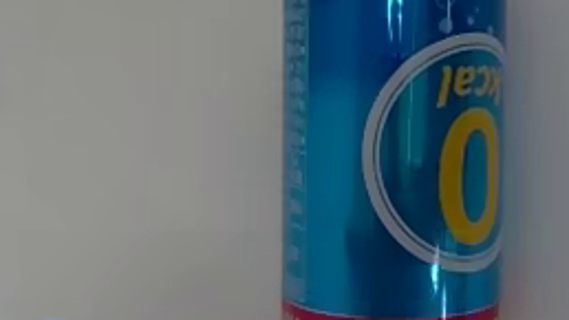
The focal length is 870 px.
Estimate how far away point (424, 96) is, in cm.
18.3
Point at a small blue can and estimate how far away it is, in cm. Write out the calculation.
Position in the image: (395, 241)
Opposite edges: (283, 247), (499, 249)
Size in the image = √((499 - 283)² + (249 - 247)²) = 216 px
Physical size ≈ 4.9 cm
Distance from the camera = focal length × physical size / size in the image = 870 × 4.9 / 216 = 19.7 cm
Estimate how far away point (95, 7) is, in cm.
27.3
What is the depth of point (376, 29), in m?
0.183
